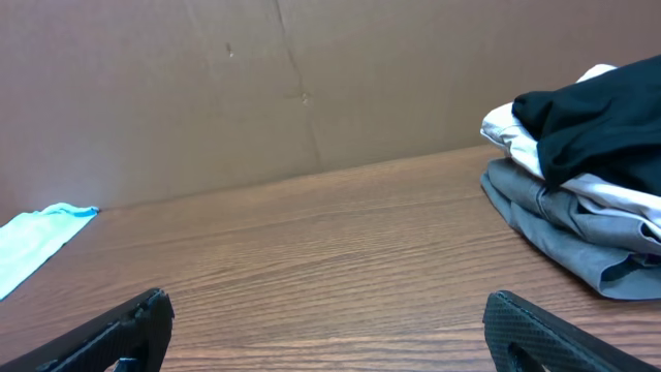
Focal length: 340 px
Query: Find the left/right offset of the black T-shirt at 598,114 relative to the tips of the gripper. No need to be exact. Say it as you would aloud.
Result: twenty-six centimetres right
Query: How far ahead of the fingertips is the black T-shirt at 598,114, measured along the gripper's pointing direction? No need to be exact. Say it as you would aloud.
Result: twenty-five centimetres
